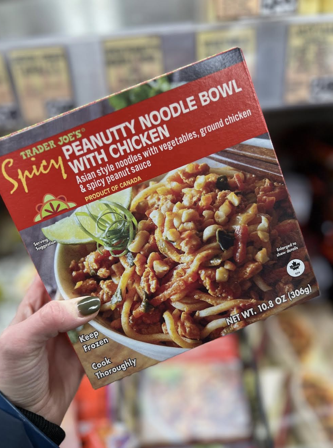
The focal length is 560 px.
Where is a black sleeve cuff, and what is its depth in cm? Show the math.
Pixel: (45, 426)
Edge pixels: (16, 406), (63, 439)
Apparent span = sqrt((63 - 16)**2 + (439 - 406)**2) = 57 px
Physical span ~ 4.5 cm
Distance = focal length * physical span / apparent span = 560 * 4.5 / 57 = 44.2 cm
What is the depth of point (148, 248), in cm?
41.2
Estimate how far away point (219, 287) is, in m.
0.413
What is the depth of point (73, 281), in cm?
41.4
